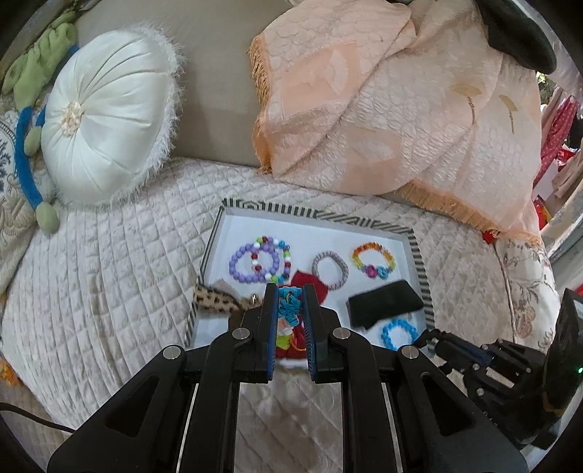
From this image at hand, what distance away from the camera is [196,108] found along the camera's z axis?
0.375 m

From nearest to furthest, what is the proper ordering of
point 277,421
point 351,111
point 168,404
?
point 168,404
point 277,421
point 351,111

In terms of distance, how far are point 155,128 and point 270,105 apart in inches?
7.68

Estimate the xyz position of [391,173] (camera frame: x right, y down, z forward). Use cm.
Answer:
(19.0, -12.0, 37.4)

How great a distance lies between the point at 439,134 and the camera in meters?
0.302

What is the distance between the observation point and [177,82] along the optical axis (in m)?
0.291

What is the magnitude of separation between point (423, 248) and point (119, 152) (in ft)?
1.898

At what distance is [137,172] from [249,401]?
38.8 cm

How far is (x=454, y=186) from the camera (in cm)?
36.9

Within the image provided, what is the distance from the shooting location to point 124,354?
0.685 ft

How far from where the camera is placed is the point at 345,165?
0.394m

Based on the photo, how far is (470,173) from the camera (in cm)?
34.2

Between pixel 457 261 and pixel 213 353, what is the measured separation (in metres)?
0.500

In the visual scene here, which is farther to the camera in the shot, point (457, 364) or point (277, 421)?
point (277, 421)

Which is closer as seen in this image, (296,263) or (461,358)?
(461,358)

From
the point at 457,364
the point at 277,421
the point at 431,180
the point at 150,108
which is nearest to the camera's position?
the point at 457,364

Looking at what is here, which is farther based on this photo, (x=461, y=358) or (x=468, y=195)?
(x=468, y=195)

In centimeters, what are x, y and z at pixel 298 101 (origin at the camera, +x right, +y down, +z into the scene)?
(1.5, -21.5, 30.5)

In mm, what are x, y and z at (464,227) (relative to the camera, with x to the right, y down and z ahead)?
(463, -30, 458)

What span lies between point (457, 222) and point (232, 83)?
0.605 m

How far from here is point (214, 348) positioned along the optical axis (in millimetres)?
65

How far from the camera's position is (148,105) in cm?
26.4

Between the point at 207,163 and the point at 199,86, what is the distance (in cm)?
17.8
